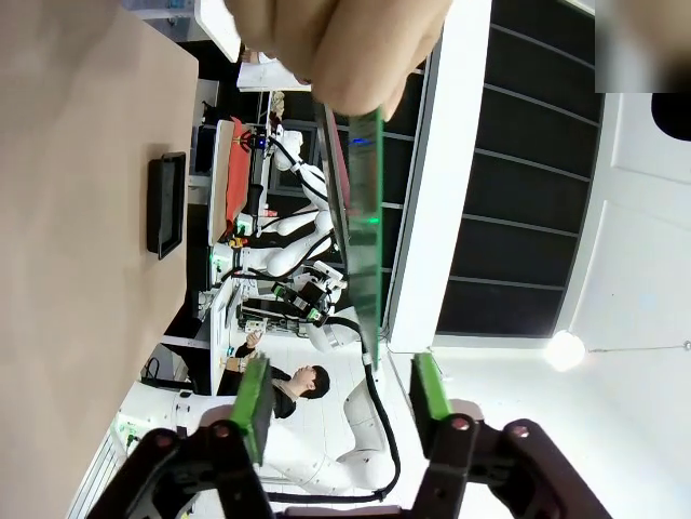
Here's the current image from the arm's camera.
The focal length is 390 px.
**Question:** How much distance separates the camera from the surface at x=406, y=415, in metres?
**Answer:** 3.994 metres from the camera.

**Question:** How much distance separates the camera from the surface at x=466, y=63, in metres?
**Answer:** 3.968 metres from the camera.

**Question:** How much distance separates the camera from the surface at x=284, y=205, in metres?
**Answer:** 4.814 metres from the camera.

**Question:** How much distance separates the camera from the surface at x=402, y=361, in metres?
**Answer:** 4.995 metres from the camera.

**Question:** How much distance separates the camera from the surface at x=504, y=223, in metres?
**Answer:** 4.945 metres from the camera.

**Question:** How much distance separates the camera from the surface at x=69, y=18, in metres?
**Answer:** 0.266 metres from the camera.

